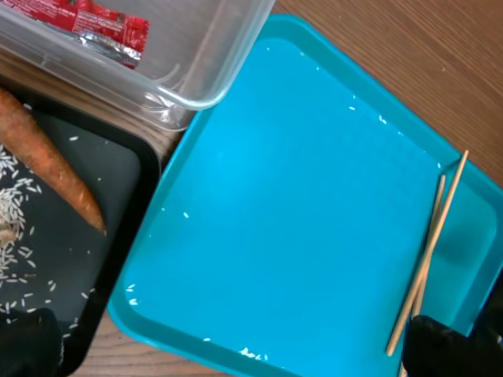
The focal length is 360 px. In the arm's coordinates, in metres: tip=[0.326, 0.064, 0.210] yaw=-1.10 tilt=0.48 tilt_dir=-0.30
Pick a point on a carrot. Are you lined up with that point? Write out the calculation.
Carrot: pixel (6, 118)
Where the gripper would land: (145, 214)
Error right in the image ≈ -0.090 m
Error up in the image ≈ 0.070 m
Image right, in the arm's axes = (cos(yaw), sin(yaw)) = (cos(-1.10), sin(-1.10)) = (0.454, -0.891)
Image up, in the arm's axes = (-sin(yaw), cos(yaw)) = (0.891, 0.454)
Move = error right × image right + error up × image up = -0.090 × (0.454, -0.891) + 0.070 × (0.891, 0.454) = (0.022, 0.112) m
Goal = tip + move = (0.326, 0.064) + (0.022, 0.112) = (0.348, 0.176) m
Distance to move = √(0.022² + 0.112²) = 0.114 m
Lined up (within 0.02 m)? 0.114 ≥ 0.02, so no
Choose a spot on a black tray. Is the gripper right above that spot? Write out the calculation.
Black tray: pixel (112, 156)
Where the gripper would land: (145, 214)
Error right in the image ≈ -0.023 m
Error up in the image ≈ 0.045 m
Image right, in the arm's axes = (cos(yaw), sin(yaw)) = (cos(-1.10), sin(-1.10)) = (0.454, -0.891)
Image up, in the arm's axes = (-sin(yaw), cos(yaw)) = (0.891, 0.454)
Move = error right × image right + error up × image up = -0.023 × (0.454, -0.891) + 0.045 × (0.891, 0.454) = (0.030, 0.041) m
Goal = tip + move = (0.326, 0.064) + (0.030, 0.041) = (0.356, 0.105) m
Distance to move = √(0.030² + 0.041²) = 0.051 m
Lined up (within 0.02 m)? 0.051 ≥ 0.02, so no
